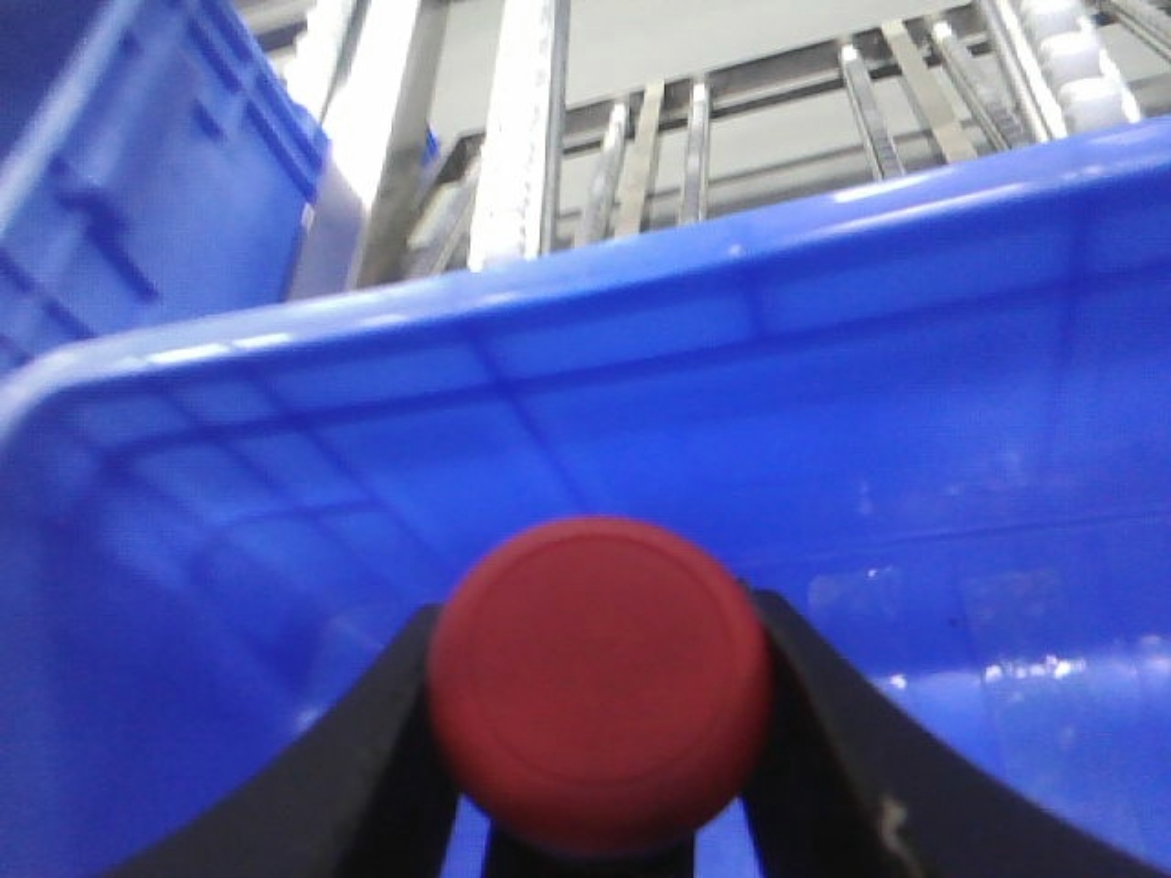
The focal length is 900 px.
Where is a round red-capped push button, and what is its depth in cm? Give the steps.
Location: (599, 677)
Edge pixels: (429, 686), (769, 686)
Apparent size = 769 - 429 = 340 px
Physical size ≈ 3.5 cm
Depth = focal length · physical size / apparent size = 900 · 3.5 / 340 = 9.3 cm
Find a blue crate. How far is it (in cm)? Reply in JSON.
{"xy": [888, 392], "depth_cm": 24.0}
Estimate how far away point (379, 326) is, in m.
0.227
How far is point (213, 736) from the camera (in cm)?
30.6
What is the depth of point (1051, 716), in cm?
27.4
